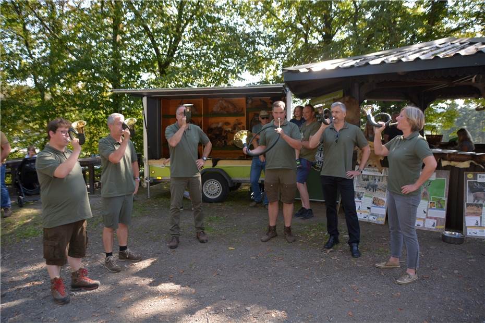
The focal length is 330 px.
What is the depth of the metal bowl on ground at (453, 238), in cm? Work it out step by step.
Edges: (441, 236), (464, 239)
Real size ≈ 34.3 cm
Size in pixels = sqrt((464 - 441)^2 + (239 - 236)^2) = 23 px
Distance from the camera = focal length * real size / size in pixels = 330 * 34.3 / 23 = 492.1 cm
